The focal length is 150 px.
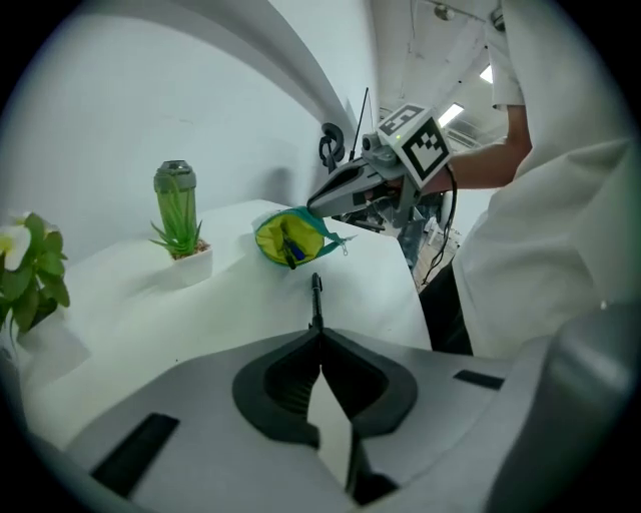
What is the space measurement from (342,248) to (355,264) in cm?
6.0

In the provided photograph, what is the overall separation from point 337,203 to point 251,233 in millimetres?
228

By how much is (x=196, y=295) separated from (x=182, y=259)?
0.05 meters

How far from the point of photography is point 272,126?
1.951ft

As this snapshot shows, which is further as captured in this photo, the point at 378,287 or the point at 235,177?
the point at 235,177

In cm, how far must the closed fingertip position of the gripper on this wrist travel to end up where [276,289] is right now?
11.1

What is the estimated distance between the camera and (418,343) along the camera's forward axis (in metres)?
0.16

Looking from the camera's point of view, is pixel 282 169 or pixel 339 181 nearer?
pixel 339 181

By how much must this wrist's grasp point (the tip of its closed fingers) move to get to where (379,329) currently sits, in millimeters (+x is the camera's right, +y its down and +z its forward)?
(65, 39, 61)

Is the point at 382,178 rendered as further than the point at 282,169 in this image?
No

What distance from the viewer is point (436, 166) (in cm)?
13.1

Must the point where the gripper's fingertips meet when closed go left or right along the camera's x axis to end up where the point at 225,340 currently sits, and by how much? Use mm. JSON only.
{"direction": "left", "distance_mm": 100}

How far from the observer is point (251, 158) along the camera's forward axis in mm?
575

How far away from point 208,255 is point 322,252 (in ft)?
0.53

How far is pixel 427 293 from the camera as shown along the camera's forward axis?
0.25 meters

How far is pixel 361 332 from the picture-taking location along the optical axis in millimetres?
163

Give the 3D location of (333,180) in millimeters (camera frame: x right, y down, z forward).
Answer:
(19, -110, 209)

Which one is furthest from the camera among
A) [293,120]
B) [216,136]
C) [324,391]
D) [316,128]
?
[316,128]

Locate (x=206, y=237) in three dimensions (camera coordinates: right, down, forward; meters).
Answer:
(-0.240, -0.036, 0.275)

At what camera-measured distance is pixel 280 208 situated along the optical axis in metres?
0.56

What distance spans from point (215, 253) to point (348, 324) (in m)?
0.24

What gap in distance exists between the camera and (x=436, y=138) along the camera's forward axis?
113 mm

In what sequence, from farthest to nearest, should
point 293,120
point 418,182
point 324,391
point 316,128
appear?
1. point 316,128
2. point 293,120
3. point 418,182
4. point 324,391

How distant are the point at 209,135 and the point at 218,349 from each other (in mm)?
614

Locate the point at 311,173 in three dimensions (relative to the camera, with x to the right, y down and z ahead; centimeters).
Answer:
(-6.9, -66.8, 114.9)

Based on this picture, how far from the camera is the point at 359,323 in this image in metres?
0.17

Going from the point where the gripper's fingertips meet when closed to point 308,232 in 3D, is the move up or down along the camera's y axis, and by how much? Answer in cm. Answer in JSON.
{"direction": "up", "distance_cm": 8.7}
